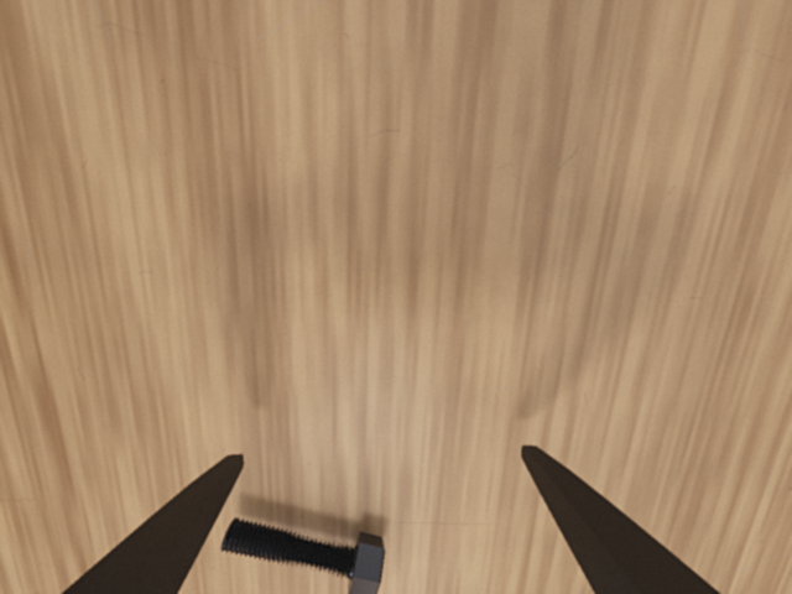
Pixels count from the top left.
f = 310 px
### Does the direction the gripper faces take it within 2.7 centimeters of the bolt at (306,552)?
no

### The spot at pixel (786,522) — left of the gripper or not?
no

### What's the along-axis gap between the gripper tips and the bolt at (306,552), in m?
about 0.006 meters

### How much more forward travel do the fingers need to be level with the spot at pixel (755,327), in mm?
about 6 millimeters

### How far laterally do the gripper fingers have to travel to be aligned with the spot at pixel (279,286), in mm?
left 39 millimeters

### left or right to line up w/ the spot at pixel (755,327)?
right

